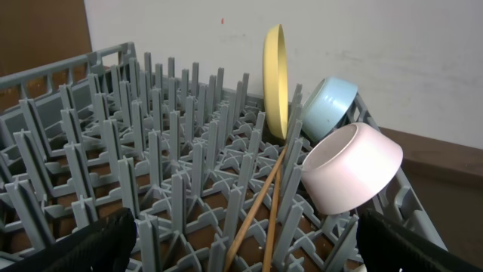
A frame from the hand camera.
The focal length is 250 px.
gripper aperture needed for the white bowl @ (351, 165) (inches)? 4.0 in
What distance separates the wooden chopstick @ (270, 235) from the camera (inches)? 10.1 in
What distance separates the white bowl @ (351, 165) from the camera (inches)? 9.5 in
